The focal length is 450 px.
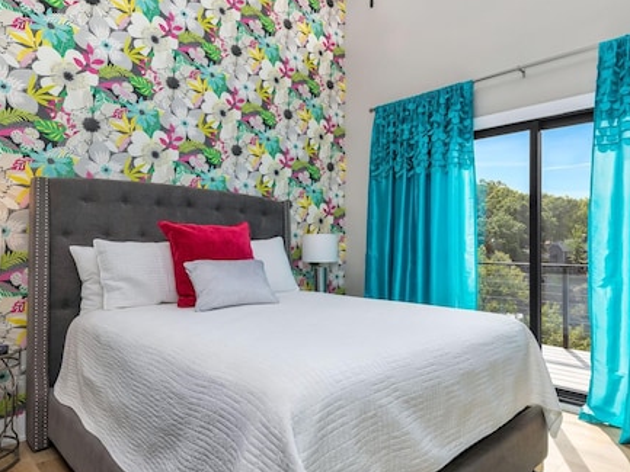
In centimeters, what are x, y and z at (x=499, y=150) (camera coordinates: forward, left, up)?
(319, -138, 64)

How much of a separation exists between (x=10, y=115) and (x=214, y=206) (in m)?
1.19

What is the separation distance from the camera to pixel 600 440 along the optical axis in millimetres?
2189

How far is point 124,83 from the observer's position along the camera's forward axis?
2.96m

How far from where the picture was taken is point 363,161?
156 inches

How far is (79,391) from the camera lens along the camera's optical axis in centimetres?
213

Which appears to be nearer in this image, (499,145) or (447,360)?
(447,360)

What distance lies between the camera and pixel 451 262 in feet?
10.2

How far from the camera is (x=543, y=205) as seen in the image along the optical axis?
9.63 feet

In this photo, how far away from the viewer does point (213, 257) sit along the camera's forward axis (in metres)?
2.56

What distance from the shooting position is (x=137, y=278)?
2.48 metres

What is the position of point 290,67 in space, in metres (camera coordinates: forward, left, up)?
(3.77, 0.19, 1.40)

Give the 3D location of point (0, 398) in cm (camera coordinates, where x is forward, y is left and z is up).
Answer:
(256, 164, -86)

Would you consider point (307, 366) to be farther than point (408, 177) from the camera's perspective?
No

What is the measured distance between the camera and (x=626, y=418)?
85.0 inches

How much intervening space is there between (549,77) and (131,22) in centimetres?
265

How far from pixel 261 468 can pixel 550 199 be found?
2693 millimetres

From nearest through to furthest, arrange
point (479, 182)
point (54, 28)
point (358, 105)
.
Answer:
point (54, 28), point (479, 182), point (358, 105)

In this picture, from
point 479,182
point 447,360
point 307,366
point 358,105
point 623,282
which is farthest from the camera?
point 358,105

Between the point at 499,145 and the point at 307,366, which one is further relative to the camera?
the point at 499,145

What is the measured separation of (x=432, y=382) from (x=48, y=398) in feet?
6.50

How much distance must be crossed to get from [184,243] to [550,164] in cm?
241

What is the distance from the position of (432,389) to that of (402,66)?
9.68 feet
